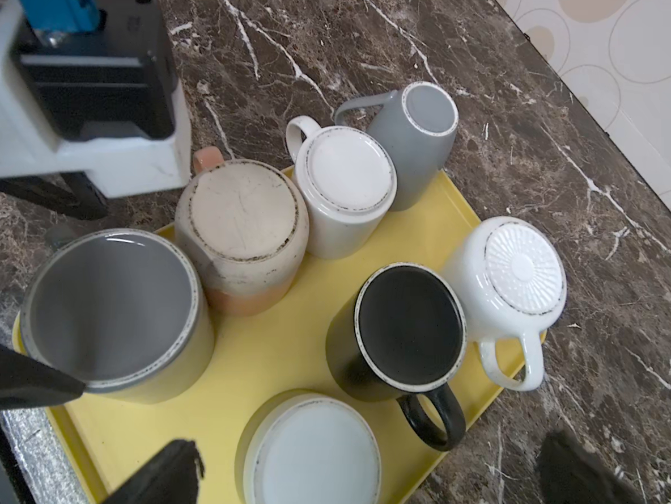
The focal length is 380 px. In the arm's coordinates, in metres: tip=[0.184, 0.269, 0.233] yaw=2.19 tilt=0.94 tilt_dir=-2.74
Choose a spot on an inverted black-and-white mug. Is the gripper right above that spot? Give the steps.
Inverted black-and-white mug: at (314, 467)
Going straight down, the gripper lands at: (298, 443)
Gap right in the image ≈ 0.009 m
Gap up in the image ≈ -0.010 m
Image right, in the arm's axes = (cos(yaw), sin(yaw)) = (cos(2.19), sin(2.19)) = (-0.580, 0.814)
Image up, in the arm's axes = (-sin(yaw), cos(yaw)) = (-0.814, -0.580)
Move = gap right × image right + gap up × image up = 0.009 × (-0.580, 0.814) + (-0.010) × (-0.814, -0.580) = (0.003, 0.013) m
Goal = tip + move = (0.184, 0.269) + (0.003, 0.013) = (0.187, 0.282) m
Length of the move = √(0.003² + 0.013²) = 0.013 m
Lined up (within 0.02 m)? 0.013 < 0.02, so yes
